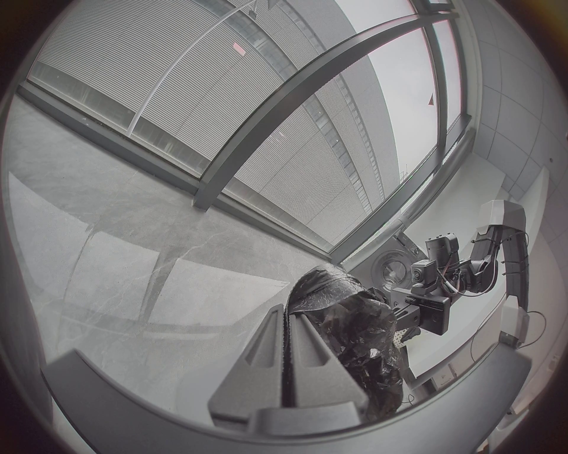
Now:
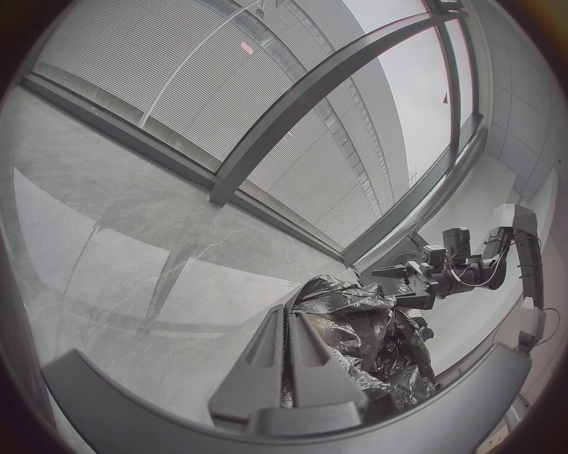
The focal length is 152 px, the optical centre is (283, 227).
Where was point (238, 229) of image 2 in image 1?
[220, 232]
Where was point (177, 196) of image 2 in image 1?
[163, 202]
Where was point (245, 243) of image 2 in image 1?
[226, 245]
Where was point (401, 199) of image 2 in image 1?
[386, 200]
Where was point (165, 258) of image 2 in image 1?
[150, 260]
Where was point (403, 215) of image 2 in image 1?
[389, 214]
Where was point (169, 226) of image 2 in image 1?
[155, 231]
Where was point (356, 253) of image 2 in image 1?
[343, 252]
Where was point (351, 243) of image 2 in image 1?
[338, 243]
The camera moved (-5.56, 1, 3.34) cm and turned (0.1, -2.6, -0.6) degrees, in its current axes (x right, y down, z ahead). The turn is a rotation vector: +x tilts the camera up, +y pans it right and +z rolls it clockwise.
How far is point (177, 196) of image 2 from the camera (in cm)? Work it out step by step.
Same point in image 1: (163, 202)
Lens distortion: too large to triangulate
Depth by eye ≈ 43.2 cm
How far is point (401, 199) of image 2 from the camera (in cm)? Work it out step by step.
Same point in image 1: (386, 200)
Lens distortion: too large to triangulate
Depth by eye ≈ 123.0 cm
